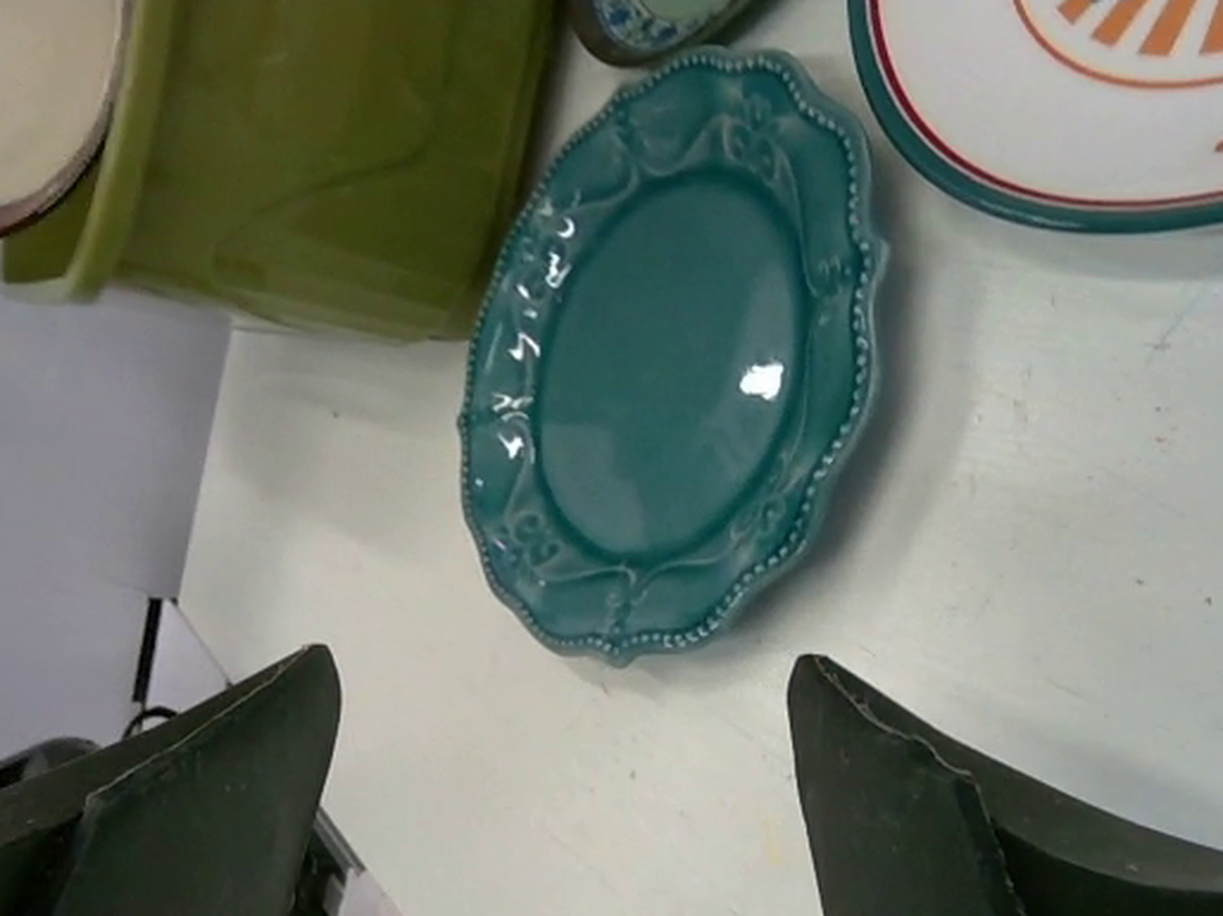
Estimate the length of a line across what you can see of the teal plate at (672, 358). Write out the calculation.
Physical size: about 19.3 cm
Opposite edges: (579, 649), (778, 53)
Size in the image = sqrt((778 - 579)^2 + (649 - 53)^2) = 628 px
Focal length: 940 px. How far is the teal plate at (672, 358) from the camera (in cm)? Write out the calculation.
Depth = focal length * physical size / size in the image = 940 * 19.3 / 628 = 28.9 cm
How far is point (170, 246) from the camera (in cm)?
32.6
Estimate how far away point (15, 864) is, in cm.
6.8
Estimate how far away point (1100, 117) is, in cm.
21.2
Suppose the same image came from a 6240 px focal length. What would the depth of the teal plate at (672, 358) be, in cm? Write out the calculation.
Depth = focal length * physical size / size in the image = 6240 * 19.3 / 628 = 191.8 cm
